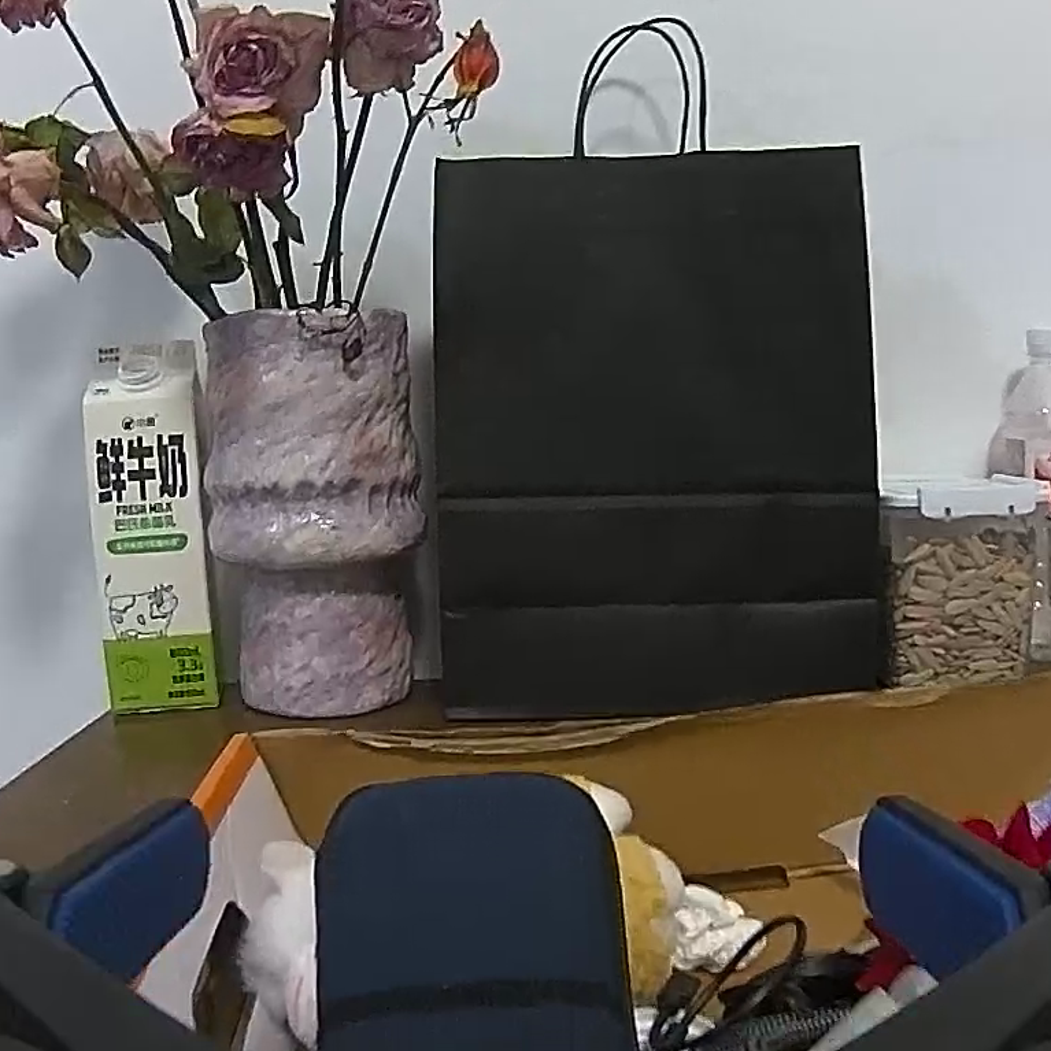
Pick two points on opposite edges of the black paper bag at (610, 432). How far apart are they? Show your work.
Actual size ≈ 25.2 cm
Opposite edges: (434, 440), (875, 421)
Apparent size = √((875 - 434)² + (440 - 421)²) = 441 px
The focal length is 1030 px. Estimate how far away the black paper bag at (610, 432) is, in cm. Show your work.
Depth = focal length · actual size / apparent size = 1030 · 25.2 / 441 = 58.9 cm
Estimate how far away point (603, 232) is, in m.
0.565
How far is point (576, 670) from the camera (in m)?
0.585
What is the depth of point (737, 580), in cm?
57.8
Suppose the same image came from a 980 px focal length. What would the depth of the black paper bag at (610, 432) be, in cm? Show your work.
Depth = focal length · actual size / apparent size = 980 · 25.2 / 441 = 56.0 cm
